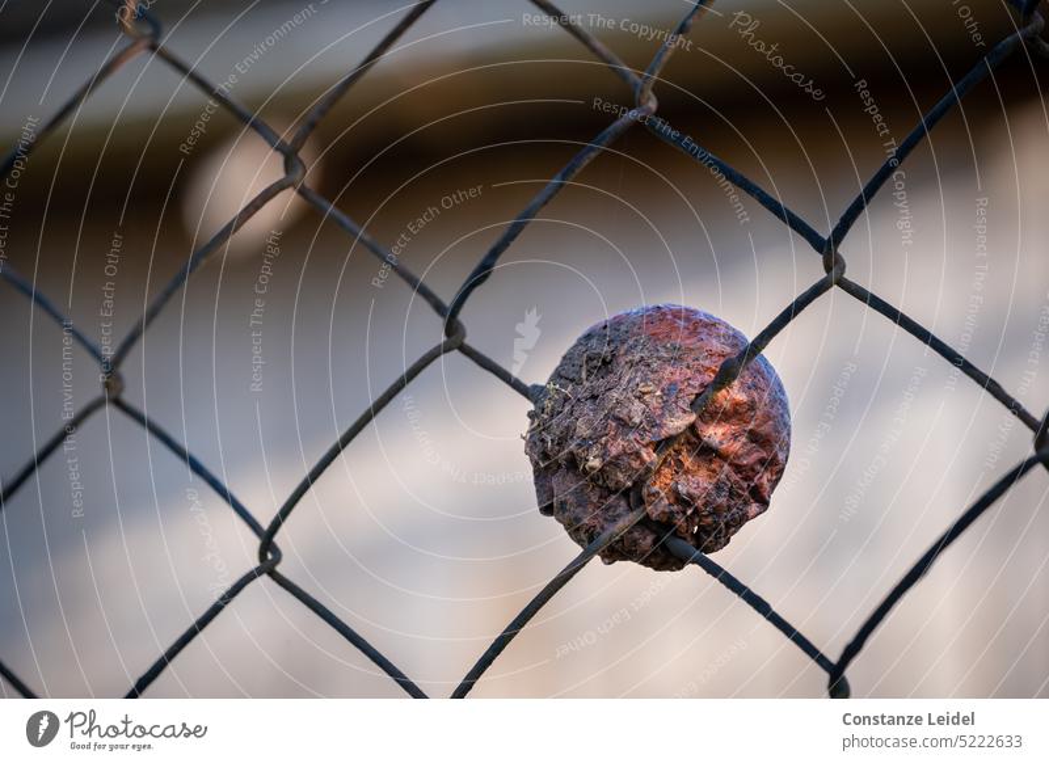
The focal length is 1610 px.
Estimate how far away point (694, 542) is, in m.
0.30
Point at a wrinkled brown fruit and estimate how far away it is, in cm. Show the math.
Location: (644, 413)
Opposite edges: (531, 458), (786, 408)
Apparent size = √((786 - 531)² + (458 - 408)²) = 260 px
Actual size ≈ 4.9 cm
Distance = focal length · actual size / apparent size = 1610 · 4.9 / 260 = 30.3 cm
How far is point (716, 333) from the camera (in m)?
0.31
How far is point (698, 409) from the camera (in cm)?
30.3
